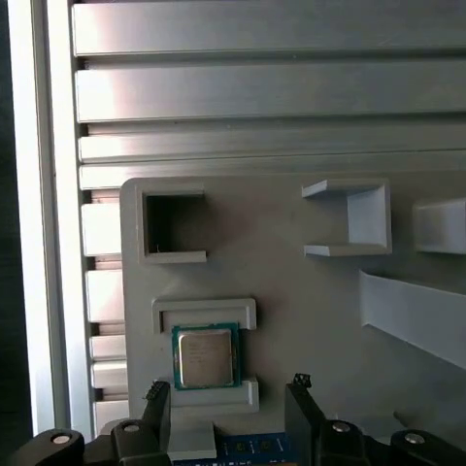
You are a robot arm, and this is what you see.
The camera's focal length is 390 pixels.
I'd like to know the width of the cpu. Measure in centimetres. Probably around 3.8 cm.
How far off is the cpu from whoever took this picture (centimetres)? That's 21.4 cm.
